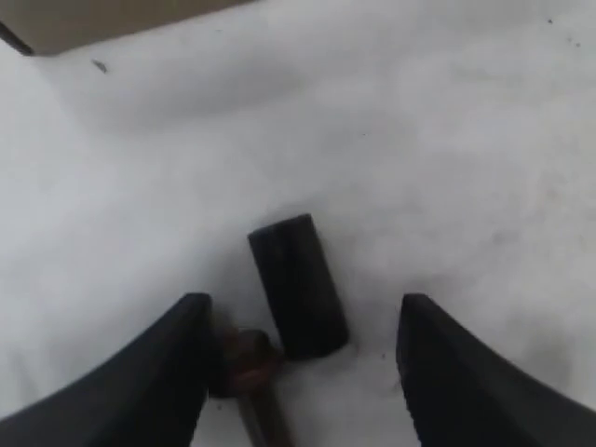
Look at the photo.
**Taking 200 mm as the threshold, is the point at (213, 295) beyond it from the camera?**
No.

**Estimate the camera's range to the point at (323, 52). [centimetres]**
13.0 cm.

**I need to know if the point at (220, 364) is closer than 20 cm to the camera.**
Yes.

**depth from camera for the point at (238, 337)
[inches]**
4.7 in.

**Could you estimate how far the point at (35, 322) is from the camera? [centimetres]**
11.8 cm.

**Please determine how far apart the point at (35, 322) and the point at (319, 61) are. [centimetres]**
10.2 cm.

